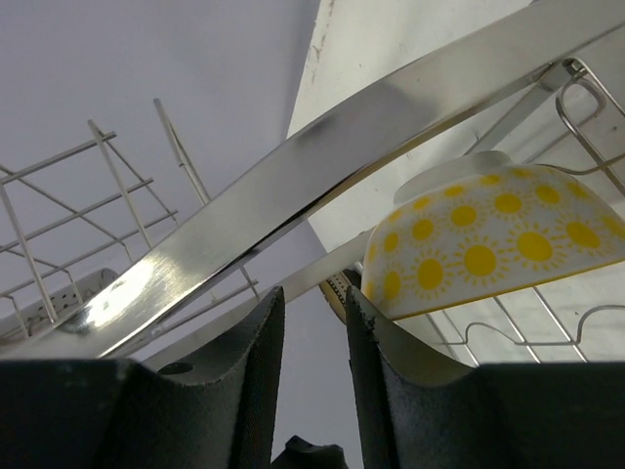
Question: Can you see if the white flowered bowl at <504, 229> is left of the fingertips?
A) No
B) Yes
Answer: A

